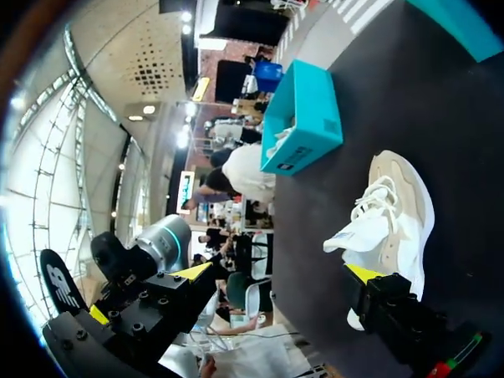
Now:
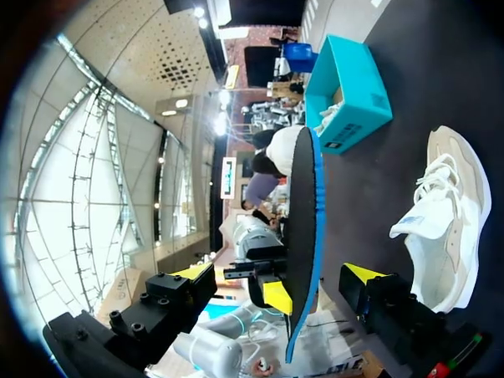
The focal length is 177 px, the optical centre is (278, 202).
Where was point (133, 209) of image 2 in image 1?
[90, 215]
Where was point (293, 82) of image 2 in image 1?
[259, 101]
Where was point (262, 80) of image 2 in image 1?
[229, 96]
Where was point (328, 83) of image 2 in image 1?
[288, 106]
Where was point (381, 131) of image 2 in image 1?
[331, 155]
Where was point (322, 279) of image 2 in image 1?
[274, 296]
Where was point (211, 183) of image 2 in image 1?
[168, 196]
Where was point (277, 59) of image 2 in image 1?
[247, 77]
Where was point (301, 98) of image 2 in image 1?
[262, 118]
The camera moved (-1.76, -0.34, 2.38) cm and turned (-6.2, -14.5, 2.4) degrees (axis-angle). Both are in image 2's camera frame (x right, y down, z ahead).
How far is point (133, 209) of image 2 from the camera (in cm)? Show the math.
Same point in image 1: (90, 215)
Lens distortion: too large to triangulate
Estimated depth ~ 407.1 cm
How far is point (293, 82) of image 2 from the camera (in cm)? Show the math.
Same point in image 1: (259, 101)
Lens distortion: too large to triangulate
Estimated depth ~ 435.9 cm
